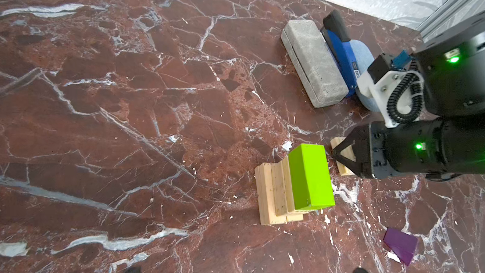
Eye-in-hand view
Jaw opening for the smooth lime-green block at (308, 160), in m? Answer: 0.039 meters
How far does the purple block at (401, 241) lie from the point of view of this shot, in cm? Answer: 33.1 centimeters
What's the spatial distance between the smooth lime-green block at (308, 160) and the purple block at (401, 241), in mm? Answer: 253 millimeters
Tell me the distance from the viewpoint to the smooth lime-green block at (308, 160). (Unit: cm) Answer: 21.0 centimeters
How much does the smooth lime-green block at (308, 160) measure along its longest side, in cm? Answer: 6.2 centimeters
